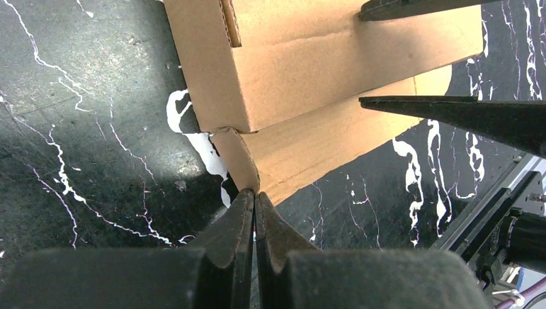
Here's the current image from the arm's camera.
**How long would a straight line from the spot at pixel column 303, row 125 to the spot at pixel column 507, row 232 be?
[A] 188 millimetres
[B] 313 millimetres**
B

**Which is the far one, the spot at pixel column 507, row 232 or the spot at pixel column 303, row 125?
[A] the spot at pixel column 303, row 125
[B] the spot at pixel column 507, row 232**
B

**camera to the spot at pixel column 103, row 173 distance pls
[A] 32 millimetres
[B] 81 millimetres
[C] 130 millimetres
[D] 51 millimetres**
C

